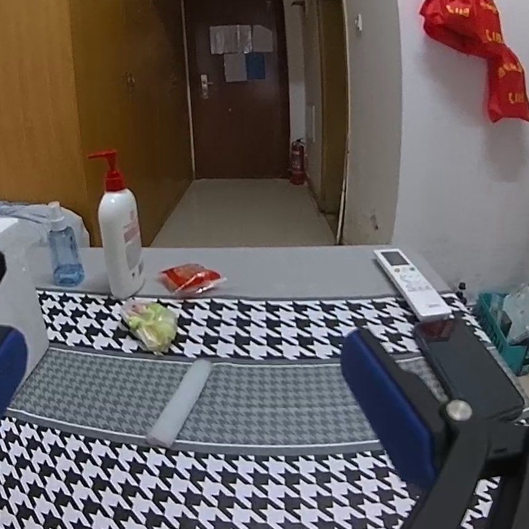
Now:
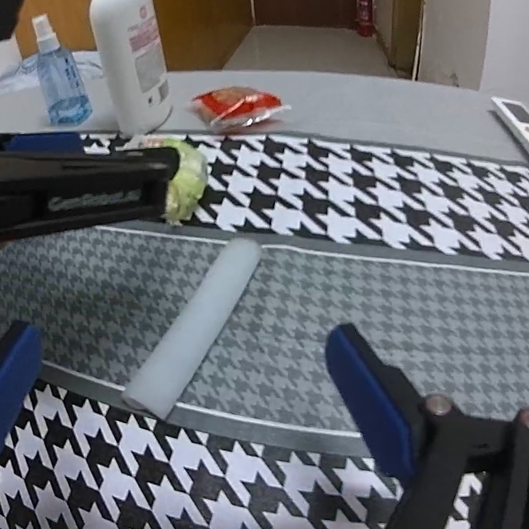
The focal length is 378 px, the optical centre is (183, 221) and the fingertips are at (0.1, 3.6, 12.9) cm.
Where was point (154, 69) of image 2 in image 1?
[136, 253]
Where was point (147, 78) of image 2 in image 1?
[132, 260]
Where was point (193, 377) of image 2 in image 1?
[181, 428]
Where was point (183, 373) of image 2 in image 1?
[176, 426]
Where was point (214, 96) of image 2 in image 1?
[175, 272]
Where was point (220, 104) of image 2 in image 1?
[180, 278]
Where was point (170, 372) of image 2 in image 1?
[170, 426]
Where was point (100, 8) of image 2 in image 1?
[106, 212]
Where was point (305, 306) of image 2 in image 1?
[238, 392]
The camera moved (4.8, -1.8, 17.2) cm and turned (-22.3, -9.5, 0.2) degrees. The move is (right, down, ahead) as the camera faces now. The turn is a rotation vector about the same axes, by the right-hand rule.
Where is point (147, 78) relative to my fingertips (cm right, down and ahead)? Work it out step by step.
Same point in image 1: (132, 260)
Lens distortion: small
Without the rotation = (132, 260) rotated by (22.3, 9.5, -0.2) degrees = (195, 110)
Parallax in x = 195 − 147 = 48 px
Pixels from centre = 195 − 183 = 12 px
Depth = (focal length × move right − pixels from centre × move ahead) / parallax = (378 × 4.8 − 12 × 17.2) / 48 = (1814.4 − 206.4) / 48 = 1608 / 48 = 33.5 cm
Right of the camera ≈ -3.3 cm
Down from the camera ≈ -13.4 cm
Offset = (right, down, depth) − fingertips = (-3.3, -13.4, 33.5) − (0.1, 3.6, 12.9) = (-3.4, -17.0, 20.6) cm
Between the fingers? no
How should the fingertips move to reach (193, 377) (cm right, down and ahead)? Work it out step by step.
Same point in image 1: (181, 428)
Lens distortion: too large to triangulate
Depth ≈ 16.8 cm
Right of the camera ≈ 0.5 cm
Down from the camera ≈ 7.4 cm
Offset = (right, down, depth) − fingertips = (0.5, 7.4, 16.8) − (0.1, 3.6, 12.9) = (0.4, 3.8, 3.9) cm
Between the fingers? no
